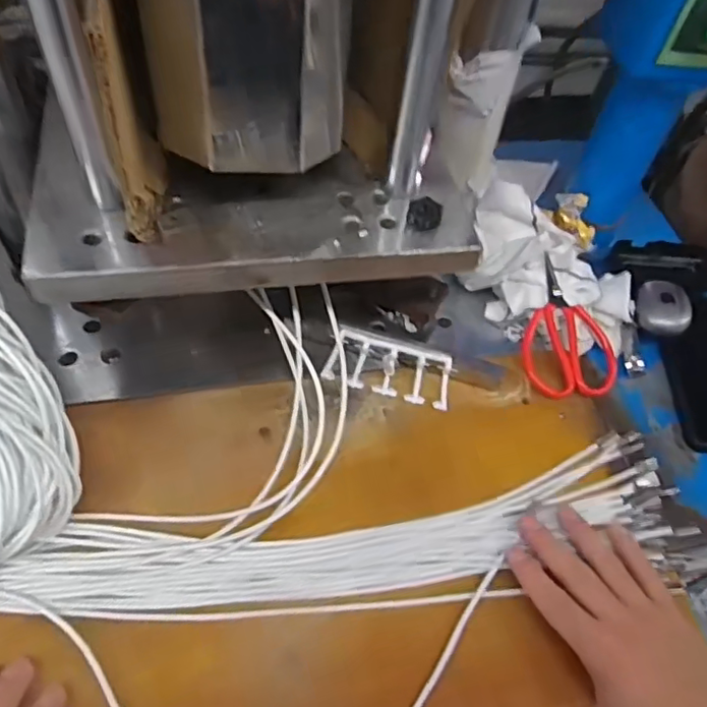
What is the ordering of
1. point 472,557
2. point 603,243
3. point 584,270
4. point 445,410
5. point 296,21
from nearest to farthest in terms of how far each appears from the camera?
point 296,21 → point 472,557 → point 445,410 → point 584,270 → point 603,243

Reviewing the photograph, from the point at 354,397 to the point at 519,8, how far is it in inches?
11.49

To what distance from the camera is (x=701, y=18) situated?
39.2 centimetres

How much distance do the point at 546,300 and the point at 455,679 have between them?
303mm

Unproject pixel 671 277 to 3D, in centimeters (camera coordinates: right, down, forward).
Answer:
(31.3, -7.4, 56.8)

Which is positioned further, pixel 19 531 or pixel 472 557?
pixel 472 557

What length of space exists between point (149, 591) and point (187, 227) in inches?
8.68

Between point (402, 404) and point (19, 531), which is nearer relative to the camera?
point (19, 531)

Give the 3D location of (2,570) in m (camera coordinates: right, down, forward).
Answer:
(-0.201, 0.125, 0.353)

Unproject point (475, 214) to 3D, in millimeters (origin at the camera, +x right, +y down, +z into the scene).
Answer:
(112, -126, 539)

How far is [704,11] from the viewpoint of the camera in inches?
15.30

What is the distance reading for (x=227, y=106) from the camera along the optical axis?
13.13 inches

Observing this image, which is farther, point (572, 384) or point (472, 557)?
point (572, 384)

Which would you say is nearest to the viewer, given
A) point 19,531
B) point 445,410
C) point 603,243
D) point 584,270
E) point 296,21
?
point 296,21

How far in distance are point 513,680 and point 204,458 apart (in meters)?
0.250

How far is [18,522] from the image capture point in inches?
13.74

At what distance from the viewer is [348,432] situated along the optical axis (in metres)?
0.445

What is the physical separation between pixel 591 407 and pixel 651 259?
7.61 inches

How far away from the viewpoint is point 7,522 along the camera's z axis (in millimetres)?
347

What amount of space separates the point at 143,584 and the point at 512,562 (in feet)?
0.753

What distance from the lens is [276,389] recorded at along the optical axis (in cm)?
46.2

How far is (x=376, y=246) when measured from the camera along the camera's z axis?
464mm

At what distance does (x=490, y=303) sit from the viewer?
0.525 meters
